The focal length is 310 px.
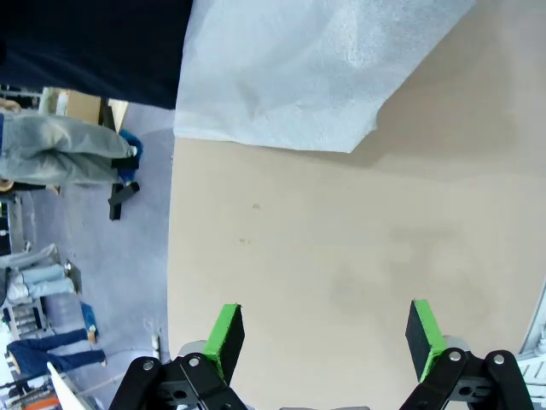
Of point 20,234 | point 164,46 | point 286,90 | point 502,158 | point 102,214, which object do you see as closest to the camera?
point 502,158

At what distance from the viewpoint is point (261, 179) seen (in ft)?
1.42

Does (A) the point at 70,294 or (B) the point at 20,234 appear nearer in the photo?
(A) the point at 70,294

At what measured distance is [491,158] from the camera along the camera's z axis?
27.8 centimetres

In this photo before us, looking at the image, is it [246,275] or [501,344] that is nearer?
[501,344]

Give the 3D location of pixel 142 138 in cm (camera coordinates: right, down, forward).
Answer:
(-87.4, -47.3, 192.8)

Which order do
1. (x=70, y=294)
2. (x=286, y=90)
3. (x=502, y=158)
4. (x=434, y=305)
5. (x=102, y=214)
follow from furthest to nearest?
(x=70, y=294) > (x=102, y=214) > (x=286, y=90) > (x=434, y=305) > (x=502, y=158)

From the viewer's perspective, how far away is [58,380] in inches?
50.03

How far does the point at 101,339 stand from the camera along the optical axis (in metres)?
2.60

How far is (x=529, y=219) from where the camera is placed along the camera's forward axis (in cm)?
25.9

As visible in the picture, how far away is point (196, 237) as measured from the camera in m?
0.51

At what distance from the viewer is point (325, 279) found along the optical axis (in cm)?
39.8

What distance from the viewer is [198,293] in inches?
20.51

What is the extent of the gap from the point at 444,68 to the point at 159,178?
1818 millimetres

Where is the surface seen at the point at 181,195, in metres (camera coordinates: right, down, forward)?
(-0.157, -0.023, 0.518)

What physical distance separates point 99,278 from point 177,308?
236.4 cm

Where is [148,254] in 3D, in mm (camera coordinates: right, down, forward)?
(-844, 317, 1982)

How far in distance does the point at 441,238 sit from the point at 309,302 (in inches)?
7.77

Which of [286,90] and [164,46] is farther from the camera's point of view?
[164,46]

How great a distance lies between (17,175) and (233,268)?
1627 mm

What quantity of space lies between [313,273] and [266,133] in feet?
0.66

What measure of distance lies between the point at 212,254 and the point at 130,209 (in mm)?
1805

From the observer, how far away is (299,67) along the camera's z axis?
385 mm
